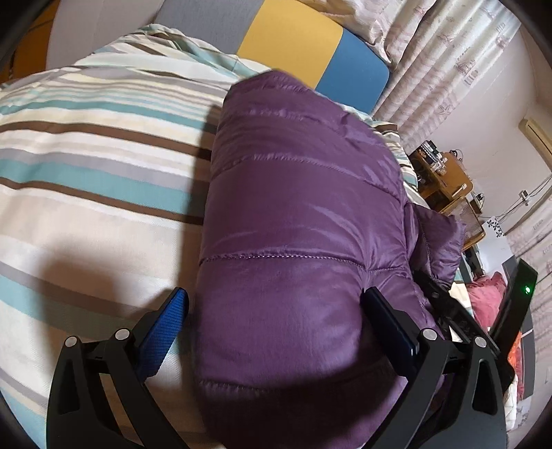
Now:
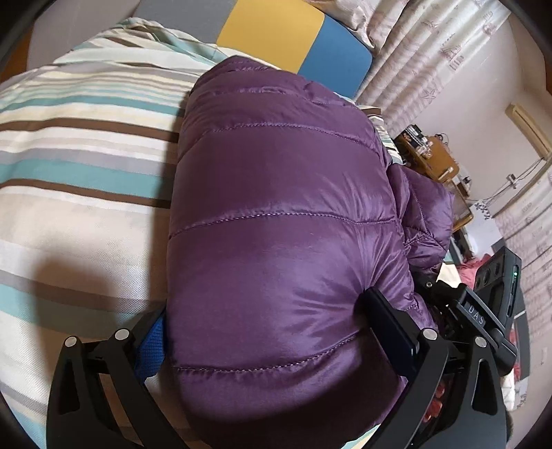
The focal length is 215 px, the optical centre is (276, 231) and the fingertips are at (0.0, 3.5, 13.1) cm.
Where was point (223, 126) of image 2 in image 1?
[264, 153]
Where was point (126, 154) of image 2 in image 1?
[152, 166]
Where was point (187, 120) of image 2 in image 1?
[219, 137]
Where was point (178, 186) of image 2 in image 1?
[211, 208]
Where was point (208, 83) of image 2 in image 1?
[243, 98]
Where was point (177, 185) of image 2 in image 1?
[210, 207]
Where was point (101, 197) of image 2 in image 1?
[127, 208]
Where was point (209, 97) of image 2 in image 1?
[246, 115]
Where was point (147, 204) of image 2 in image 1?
[175, 219]
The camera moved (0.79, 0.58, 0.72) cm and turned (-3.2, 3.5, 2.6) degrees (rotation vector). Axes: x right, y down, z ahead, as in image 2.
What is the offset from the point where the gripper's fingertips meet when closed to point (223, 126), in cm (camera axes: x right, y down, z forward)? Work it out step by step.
In image 1: (264, 153)
Lens distortion: too large to triangulate
Depth ≈ 11.5 cm
Right of the camera ≈ -3.2 cm
Down from the camera ≈ -6.3 cm
Offset = (right, down, depth) - fingertips = (-3.2, -6.3, 11.5) - (0.0, 3.5, 13.1) = (-3.2, -9.8, -1.6) cm
Is that point where the fingertips would close? no
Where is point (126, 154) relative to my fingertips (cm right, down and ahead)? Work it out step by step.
In image 1: (152, 166)
Lens distortion: too large to triangulate
Depth ≈ 14.0 cm
Right of the camera ≈ -12.7 cm
Down from the camera ≈ -6.5 cm
Offset = (right, down, depth) - fingertips = (-12.7, -6.5, 14.0) - (0.0, 3.5, 13.1) = (-12.7, -10.0, 0.9) cm
Is that point where the fingertips would close? no
